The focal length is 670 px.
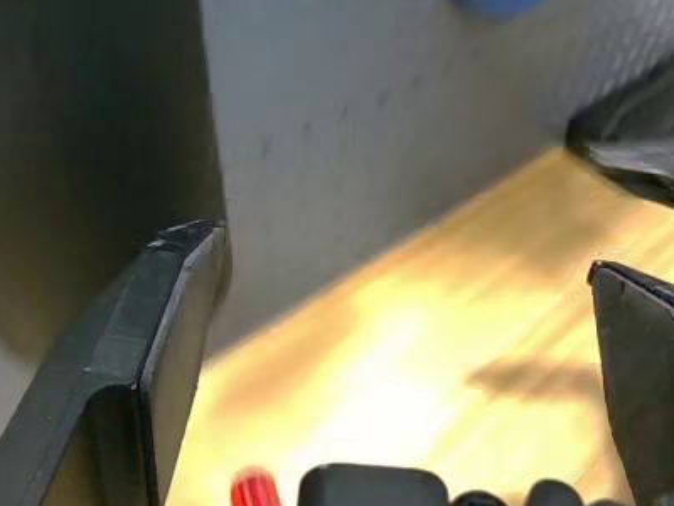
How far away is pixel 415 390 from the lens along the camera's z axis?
386 mm

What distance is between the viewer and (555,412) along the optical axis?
1.207ft

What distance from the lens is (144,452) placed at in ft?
0.291

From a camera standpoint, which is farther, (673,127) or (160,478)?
(673,127)

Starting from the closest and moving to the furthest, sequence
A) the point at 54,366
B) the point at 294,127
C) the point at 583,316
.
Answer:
the point at 54,366 < the point at 294,127 < the point at 583,316

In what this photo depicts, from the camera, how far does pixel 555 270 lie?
435 millimetres

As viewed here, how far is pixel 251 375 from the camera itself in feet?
1.317

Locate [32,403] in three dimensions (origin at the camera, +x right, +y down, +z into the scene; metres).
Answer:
(-0.035, 0.017, 0.078)

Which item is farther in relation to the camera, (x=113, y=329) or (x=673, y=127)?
(x=673, y=127)

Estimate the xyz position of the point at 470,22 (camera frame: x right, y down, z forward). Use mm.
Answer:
(68, -118, 332)

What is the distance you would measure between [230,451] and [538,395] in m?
0.176

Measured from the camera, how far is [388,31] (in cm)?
29.8

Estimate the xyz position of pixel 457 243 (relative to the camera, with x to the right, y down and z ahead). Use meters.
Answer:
(0.084, -0.006, 0.459)

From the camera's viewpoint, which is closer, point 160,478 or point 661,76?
point 160,478

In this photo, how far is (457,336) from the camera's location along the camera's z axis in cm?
40.9

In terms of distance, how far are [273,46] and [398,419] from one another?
0.712 ft

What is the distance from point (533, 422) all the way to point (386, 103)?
192 millimetres

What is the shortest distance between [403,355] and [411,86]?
16.3 cm

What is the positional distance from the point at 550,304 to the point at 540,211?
0.083 meters

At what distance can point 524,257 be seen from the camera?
44.5 cm

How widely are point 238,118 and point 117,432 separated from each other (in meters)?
0.201

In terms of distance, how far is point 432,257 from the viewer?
1.485 feet

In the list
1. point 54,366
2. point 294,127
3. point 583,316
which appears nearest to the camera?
point 54,366
